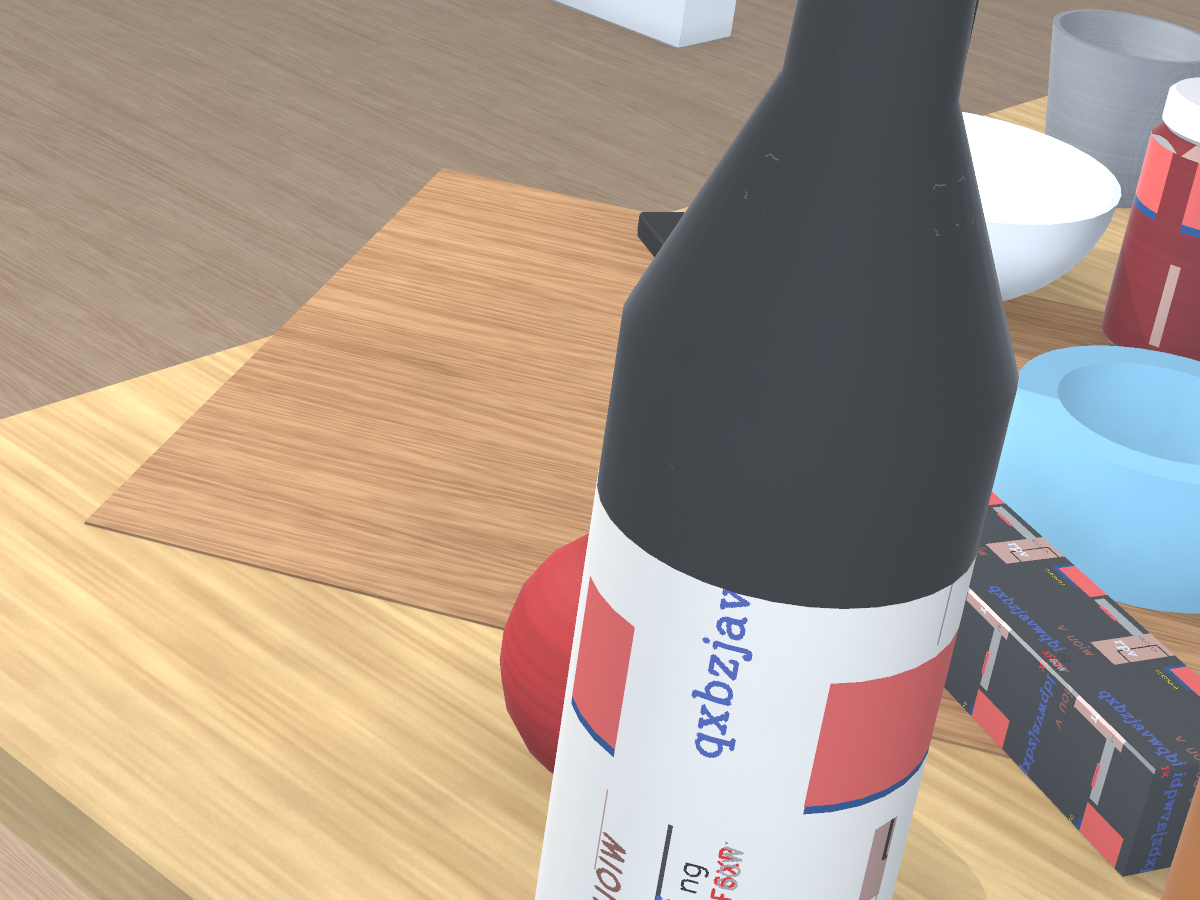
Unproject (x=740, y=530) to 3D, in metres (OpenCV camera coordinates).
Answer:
(0.025, 0.014, 0.385)

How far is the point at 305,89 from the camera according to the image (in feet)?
10.701

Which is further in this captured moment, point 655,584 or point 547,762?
point 547,762

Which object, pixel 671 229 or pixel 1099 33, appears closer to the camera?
pixel 671 229

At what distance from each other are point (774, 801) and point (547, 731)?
148 mm

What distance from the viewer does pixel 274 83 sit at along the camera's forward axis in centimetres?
326.7

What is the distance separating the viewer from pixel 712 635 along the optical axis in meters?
0.396

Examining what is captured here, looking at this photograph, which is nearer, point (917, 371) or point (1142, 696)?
point (917, 371)

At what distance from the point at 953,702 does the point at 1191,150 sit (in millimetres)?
304

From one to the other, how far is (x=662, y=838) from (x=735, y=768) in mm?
24

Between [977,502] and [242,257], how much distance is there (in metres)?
2.349

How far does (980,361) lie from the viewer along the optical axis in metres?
0.384

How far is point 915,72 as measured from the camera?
1.203ft

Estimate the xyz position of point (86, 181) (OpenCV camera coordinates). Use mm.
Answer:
(-678, -354, 2828)

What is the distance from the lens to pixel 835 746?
40.6cm

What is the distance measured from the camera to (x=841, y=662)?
397 mm

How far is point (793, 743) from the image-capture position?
404 mm
